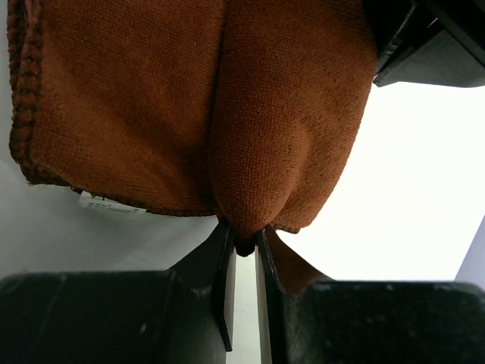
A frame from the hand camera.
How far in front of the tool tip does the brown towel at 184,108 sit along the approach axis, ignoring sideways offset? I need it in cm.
1.8 centimetres more.

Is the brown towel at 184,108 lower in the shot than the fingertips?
No.

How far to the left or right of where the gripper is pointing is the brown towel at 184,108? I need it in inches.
Around 1.0 inches left.

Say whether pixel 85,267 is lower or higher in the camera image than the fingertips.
In the camera image, pixel 85,267 appears lower than the fingertips.

